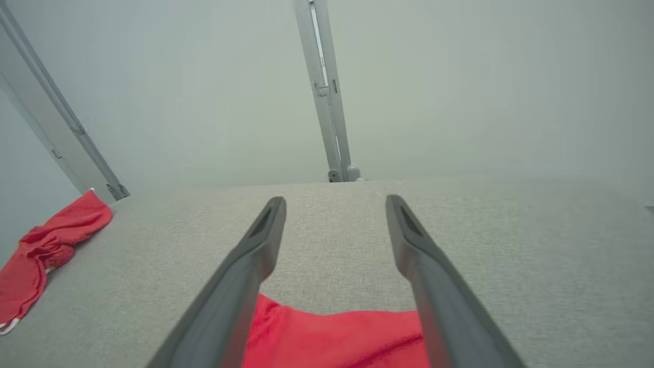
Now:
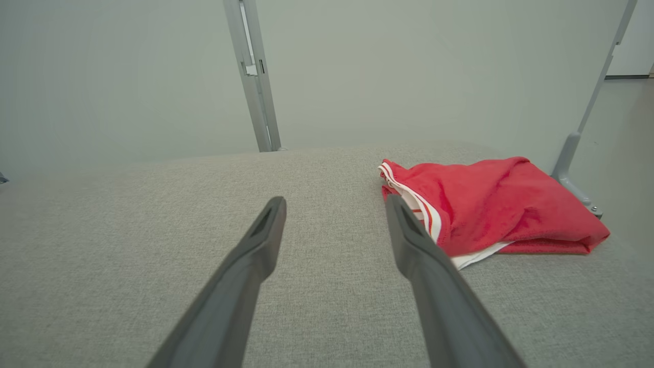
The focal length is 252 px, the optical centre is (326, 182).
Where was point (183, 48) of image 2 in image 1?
[260, 74]
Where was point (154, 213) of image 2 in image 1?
hidden
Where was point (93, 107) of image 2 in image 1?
[186, 128]
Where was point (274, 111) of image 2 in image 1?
[345, 130]
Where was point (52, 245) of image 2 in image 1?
[151, 287]
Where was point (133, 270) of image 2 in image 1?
hidden
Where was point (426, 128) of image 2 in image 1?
[522, 147]
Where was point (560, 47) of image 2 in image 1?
out of view
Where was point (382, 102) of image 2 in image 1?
[468, 118]
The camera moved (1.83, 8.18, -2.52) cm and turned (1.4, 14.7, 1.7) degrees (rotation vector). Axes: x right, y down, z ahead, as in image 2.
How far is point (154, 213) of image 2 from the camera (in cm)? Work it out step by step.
In image 1: hidden, so can't triangulate
Depth by eye ≈ 31.9 cm
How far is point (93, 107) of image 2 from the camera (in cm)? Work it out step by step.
In image 1: (186, 128)
Lens distortion: too large to triangulate
Depth by eye ≈ 73.8 cm
